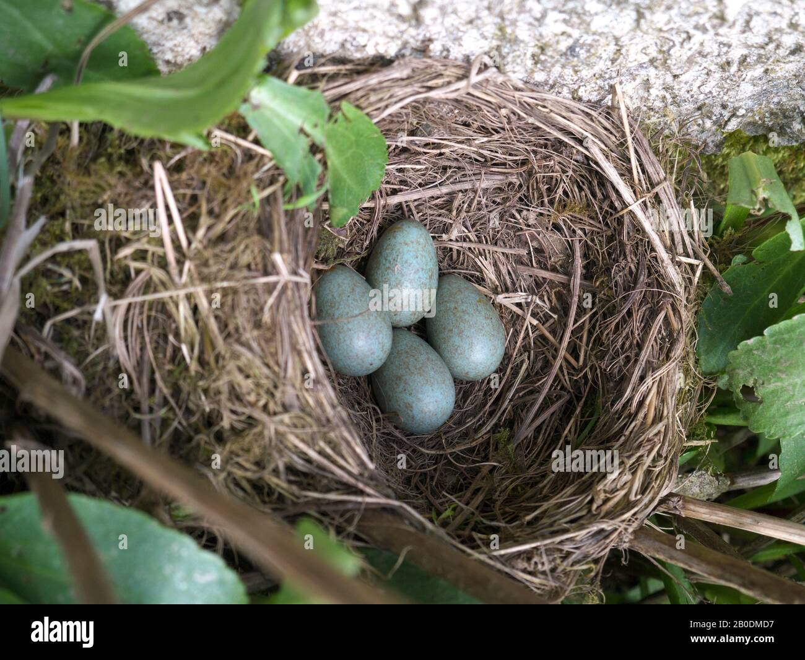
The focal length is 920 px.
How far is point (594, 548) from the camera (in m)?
0.218
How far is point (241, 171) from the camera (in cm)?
20.1
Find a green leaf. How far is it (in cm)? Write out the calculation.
Pixel: (352, 163)
Opposite edges: (345, 224), (356, 108)
Apparent size = √((356 − 345)² + (224 − 108)²) = 117 px
Real size ≈ 2.7 cm
Depth = focal length × real size / apparent size = 920 × 2.7 / 117 = 21.2 cm
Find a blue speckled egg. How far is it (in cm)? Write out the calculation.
Pixel: (351, 322)
Opposite edges: (332, 267), (367, 373)
Apparent size = √((367 − 332)² + (373 − 267)²) = 112 px
Real size ≈ 2.9 cm
Depth = focal length × real size / apparent size = 920 × 2.9 / 112 = 23.8 cm
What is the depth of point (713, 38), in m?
0.226
